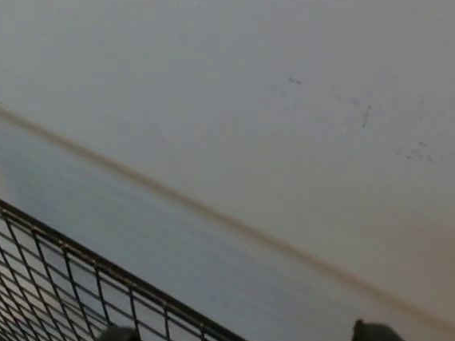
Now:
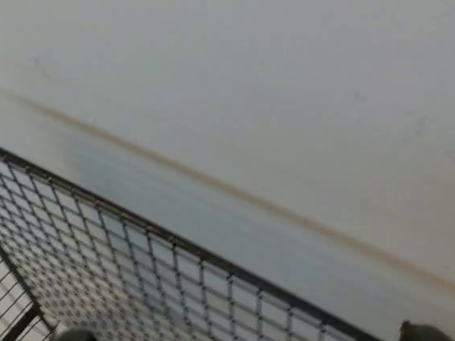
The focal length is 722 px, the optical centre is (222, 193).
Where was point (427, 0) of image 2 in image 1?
out of view
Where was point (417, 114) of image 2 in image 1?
[359, 108]
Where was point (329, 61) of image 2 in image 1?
[258, 38]
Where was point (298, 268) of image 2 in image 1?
[225, 283]
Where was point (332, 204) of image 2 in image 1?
[261, 211]
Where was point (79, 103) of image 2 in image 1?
out of view
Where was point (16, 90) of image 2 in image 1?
out of view
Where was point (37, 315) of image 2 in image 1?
out of view
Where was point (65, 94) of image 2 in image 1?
out of view
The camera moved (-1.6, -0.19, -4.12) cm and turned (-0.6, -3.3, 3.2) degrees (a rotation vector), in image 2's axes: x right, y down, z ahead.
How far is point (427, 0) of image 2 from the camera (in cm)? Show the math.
In image 1: out of view, so can't triangulate
Estimated depth ≈ 19.5 cm
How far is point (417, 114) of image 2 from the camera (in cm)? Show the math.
In image 1: (359, 108)
Lens distortion: small
Corrected for the turn = (359, 108) rotated by (0.6, 3.3, -3.2) degrees = (398, 90)
Shift in y = 90 − 114 = -24 px
Pixels from centre = 90 − 193 = -103 px
Depth = (focal length × move down − pixels from centre × move ahead) / shift = (722 × (-0.19) − (-103) × (-4.12)) / (-24) = (-137.18 − 424.36) / (-24) = -561.54 / (-24) = 23.4 cm
